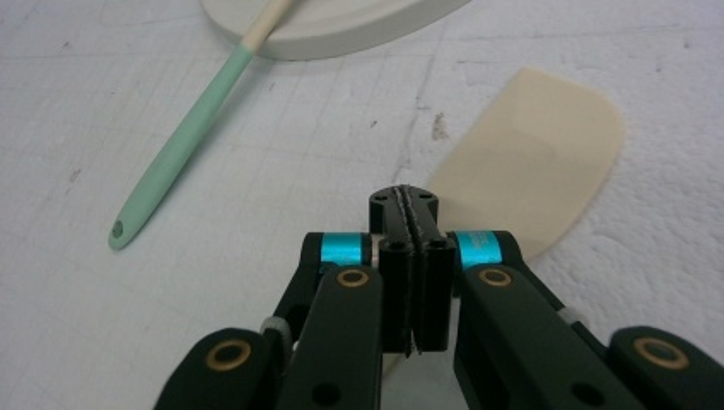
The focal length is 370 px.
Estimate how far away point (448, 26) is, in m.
0.141
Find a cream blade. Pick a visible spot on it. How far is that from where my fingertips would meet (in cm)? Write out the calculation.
Where the fingertips would meet: pixel (391, 226), depth ~ 11.2 cm
Cream blade: pixel (545, 154), depth ~ 10.7 cm
Ahead = object depth - fingertip depth = 10.7 - 11.2 = -0.5 cm
Right of the fingertips ~ 4.4 cm
Down from the fingertips ~ -2.1 cm
Distance = sqrt(ahead**2 + right**2 + down**2) = sqrt((-0.5)**2 + 4.4**2 + (-2.1)**2) = 4.9 cm
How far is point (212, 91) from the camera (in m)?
0.159
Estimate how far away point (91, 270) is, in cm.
16.4
